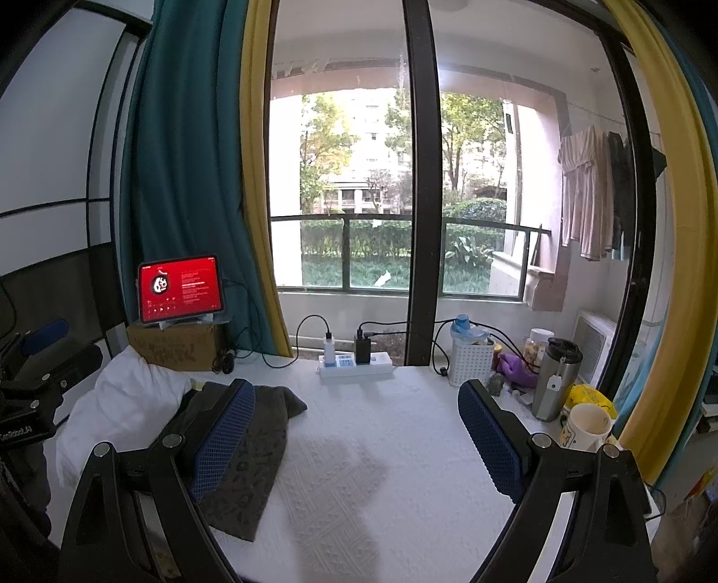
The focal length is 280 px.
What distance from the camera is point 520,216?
192.0 cm

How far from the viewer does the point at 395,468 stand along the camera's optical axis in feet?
1.351

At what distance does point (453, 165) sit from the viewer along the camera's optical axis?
189.6cm

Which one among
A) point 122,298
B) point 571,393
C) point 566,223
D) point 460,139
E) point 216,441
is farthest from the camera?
point 460,139

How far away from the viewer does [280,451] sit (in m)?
0.426

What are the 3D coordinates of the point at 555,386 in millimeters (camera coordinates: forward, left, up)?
(416, -384, -151)

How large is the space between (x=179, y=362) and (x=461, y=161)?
222.6 centimetres

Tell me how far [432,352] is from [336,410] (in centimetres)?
35.8

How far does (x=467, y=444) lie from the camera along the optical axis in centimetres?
44.7

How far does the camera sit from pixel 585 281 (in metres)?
1.812

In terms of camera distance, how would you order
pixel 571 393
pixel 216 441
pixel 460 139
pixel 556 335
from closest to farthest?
pixel 216 441, pixel 571 393, pixel 460 139, pixel 556 335

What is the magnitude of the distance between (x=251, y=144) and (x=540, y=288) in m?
2.302

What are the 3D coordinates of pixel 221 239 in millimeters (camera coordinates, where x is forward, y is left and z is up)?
(664, 356, 183)

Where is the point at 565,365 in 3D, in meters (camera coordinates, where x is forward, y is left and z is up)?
(0.402, -0.393, -0.108)

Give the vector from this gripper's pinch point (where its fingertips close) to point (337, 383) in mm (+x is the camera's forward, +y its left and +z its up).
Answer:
(529, 46, -146)

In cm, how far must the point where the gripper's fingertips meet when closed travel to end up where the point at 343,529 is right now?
32.0

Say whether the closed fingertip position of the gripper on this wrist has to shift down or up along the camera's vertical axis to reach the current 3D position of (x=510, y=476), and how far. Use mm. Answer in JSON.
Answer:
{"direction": "down", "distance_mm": 18}

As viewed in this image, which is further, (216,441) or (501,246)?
(501,246)

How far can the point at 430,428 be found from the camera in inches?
19.81

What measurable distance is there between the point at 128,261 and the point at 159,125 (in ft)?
1.332

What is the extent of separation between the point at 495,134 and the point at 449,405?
215.1cm

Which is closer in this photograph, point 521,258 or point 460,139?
point 460,139

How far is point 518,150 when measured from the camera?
1.673 m

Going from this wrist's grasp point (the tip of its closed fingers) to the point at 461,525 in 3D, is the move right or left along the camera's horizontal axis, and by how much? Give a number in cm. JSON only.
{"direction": "right", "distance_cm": 15.0}

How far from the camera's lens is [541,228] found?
1.890m

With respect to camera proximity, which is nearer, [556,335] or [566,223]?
[566,223]

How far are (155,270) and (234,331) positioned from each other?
301mm
